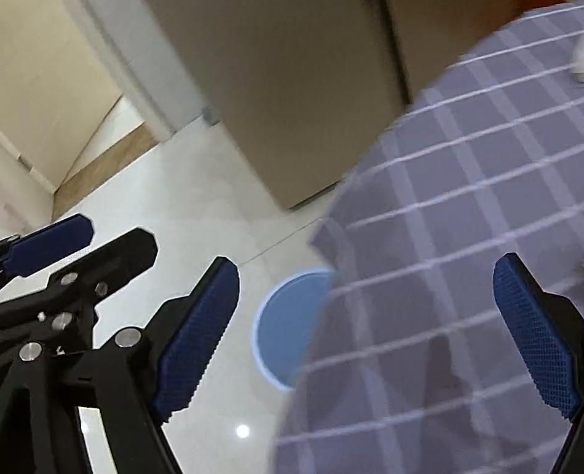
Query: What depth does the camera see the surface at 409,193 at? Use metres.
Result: About 0.190 metres.
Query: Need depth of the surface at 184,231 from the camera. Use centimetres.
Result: Somewhere near 126.3 centimetres.
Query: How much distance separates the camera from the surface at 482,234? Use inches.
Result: Maybe 6.4 inches.
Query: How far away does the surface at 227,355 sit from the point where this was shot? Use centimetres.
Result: 97.9 centimetres, roughly.
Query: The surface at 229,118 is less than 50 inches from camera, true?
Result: yes
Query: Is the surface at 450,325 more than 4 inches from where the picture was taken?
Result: yes
